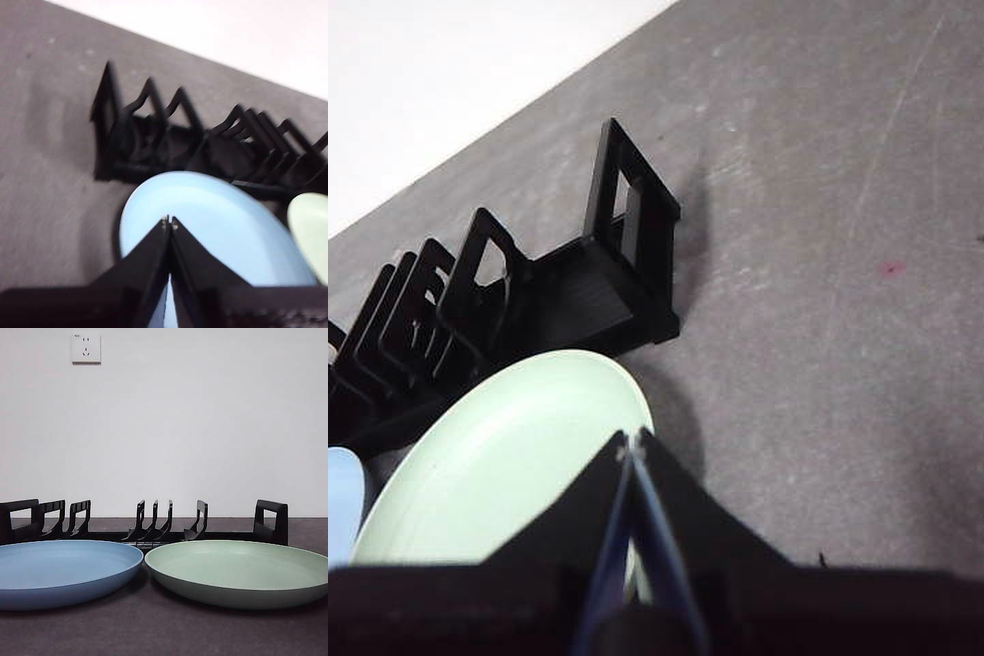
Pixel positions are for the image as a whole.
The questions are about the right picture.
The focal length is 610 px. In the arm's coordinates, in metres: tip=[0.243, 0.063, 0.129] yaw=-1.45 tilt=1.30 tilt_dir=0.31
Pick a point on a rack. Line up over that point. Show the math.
Rack: pixel (528, 292)
Spot straight below the gripper: (828, 644)
Error right in the picture ≈ -0.151 m
Error up in the picture ≈ 0.268 m
Picture right, in the arm's axes = (cos(yaw), sin(yaw)) = (cos(-1.45), sin(-1.45)) = (0.121, -0.993)
Picture up, in the arm's axes = (-sin(yaw), cos(yaw)) = (0.993, 0.121)
Move = error right × picture right + error up × picture up = -0.151 × (0.121, -0.993) + 0.268 × (0.993, 0.121) = (0.248, 0.182) m
New position = tip + move = (0.243, 0.063) + (0.248, 0.182) = (0.491, 0.245) m
Distance to move = √(0.248² + 0.182²) = 0.308 m
Lined up before the move (within 0.02 m)? 0.308 ≥ 0.02, so no
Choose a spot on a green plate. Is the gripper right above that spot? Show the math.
Green plate: pixel (513, 460)
Spot straight below the gripper: (828, 644)
Error right in the picture ≈ -0.145 m
Error up in the picture ≈ 0.124 m
Picture right, in the arm's axes = (cos(yaw), sin(yaw)) = (cos(-1.45), sin(-1.45)) = (0.121, -0.993)
Picture up, in the arm's axes = (-sin(yaw), cos(yaw)) = (0.993, 0.121)
Move = error right × picture right + error up × picture up = -0.145 × (0.121, -0.993) + 0.124 × (0.993, 0.121) = (0.106, 0.159) m
New position = tip + move = (0.243, 0.063) + (0.106, 0.159) = (0.349, 0.222) m
Distance to move = √(0.106² + 0.159²) = 0.191 m
Lined up (within 0.02 m)? 0.191 ≥ 0.02, so no
